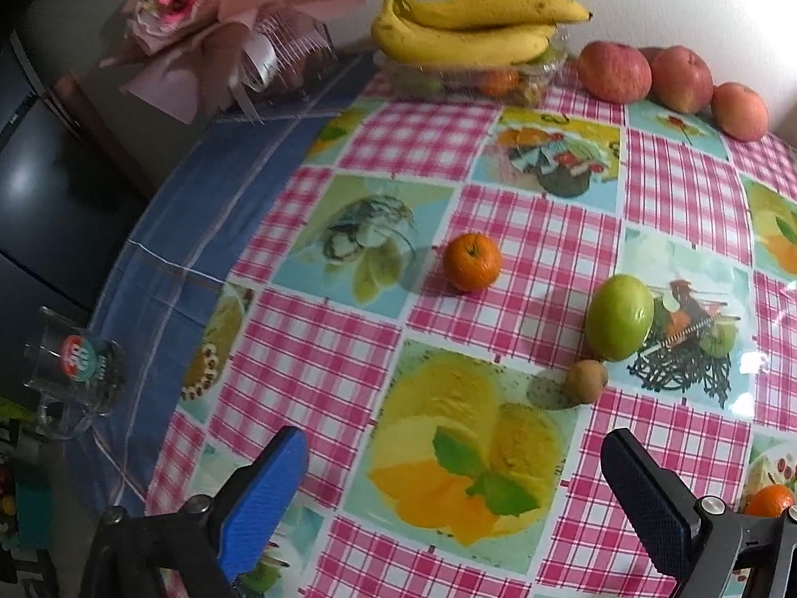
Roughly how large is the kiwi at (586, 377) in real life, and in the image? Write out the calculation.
Real span ~ 2.4 cm
Opposite edges: (586, 359), (586, 404)
Span in pixels = 404 - 359 = 45 px
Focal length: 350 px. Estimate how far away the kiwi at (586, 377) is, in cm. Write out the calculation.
Depth = focal length * real span / span in pixels = 350 * 2.4 / 45 = 18.7 cm
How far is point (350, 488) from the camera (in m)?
0.19
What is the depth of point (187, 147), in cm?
37.4
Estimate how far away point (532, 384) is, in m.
0.20
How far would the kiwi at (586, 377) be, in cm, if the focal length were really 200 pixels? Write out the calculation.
Depth = focal length * real span / span in pixels = 200 * 2.4 / 45 = 10.7 cm
